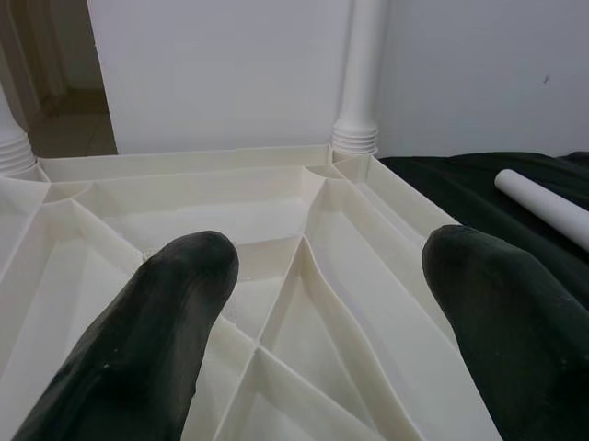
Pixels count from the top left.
1. What distance is the surface at (513, 340) from the camera at?
1) 2.6 in
2) 1.2 in
3) 0.6 in
1) 2.6 in
2. How do the surface at (216, 280) and the surface at (210, 185) compare, which is closer to the camera?
1) the surface at (216, 280)
2) the surface at (210, 185)
1) the surface at (216, 280)
3. Ranking the surface at (403, 127) and the surface at (219, 291) by distance from the camera, which comes out farther?
1) the surface at (219, 291)
2) the surface at (403, 127)
2) the surface at (403, 127)
4. What's the depth to the surface at (65, 311)?
1) 14.0 in
2) 4.6 in
3) 8.1 in
4) 24.3 in
3) 8.1 in
5. What's the distance between the surface at (543, 159) and the surface at (210, 185)?
1) 17.8 in
2) 11.6 in
3) 41.6 in
4) 27.2 in
1) 17.8 in
6. From the camera, how far is the surface at (543, 159)?
1) 20.0 in
2) 12.5 in
1) 20.0 in
